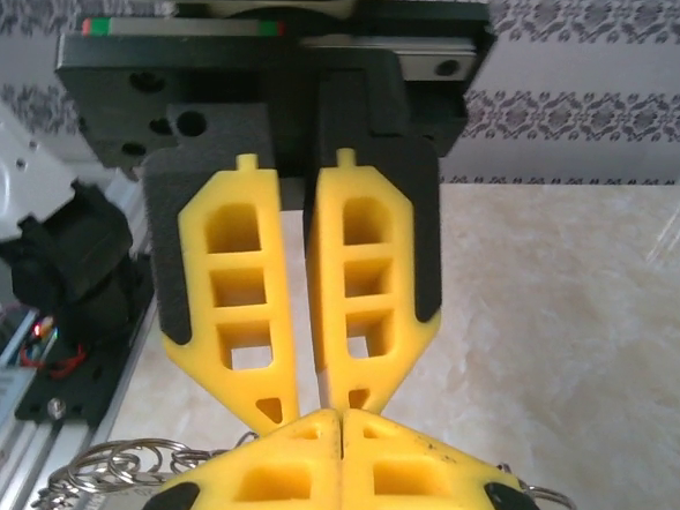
I need to know which of the point at (539, 474) and the point at (176, 225) is farther from the camera. Answer in a sentence. Answer: Given the point at (539, 474) and the point at (176, 225), the farther one from the lens is the point at (539, 474).
ok so the point at (233, 167) and the point at (81, 383), which one is further away from the camera in this shot
Answer in a sentence. Answer: Depth comparison of the point at (233, 167) and the point at (81, 383): the farther is the point at (81, 383).
For this image, determine the depth of the point at (642, 435). Tell me briefly. Answer: The point at (642, 435) is at a depth of 36.4 centimetres.
how far away is the point at (81, 383) from the point at (349, 477)
Answer in a sentence. Answer: The vector from the point at (349, 477) to the point at (81, 383) has a length of 39.8 centimetres.
Is the gap between the camera and the point at (91, 440) smaller than 20 centimetres? (Y/N) Answer: N
What's the camera depth reading for the point at (349, 477)? Answer in a sentence. Answer: Along the camera's viewing axis, the point at (349, 477) is 6.4 centimetres out.
how far between the point at (233, 167) and the point at (176, 225)
Answer in a sentence. Answer: The Euclidean distance from the point at (233, 167) to the point at (176, 225) measures 1.6 centimetres.
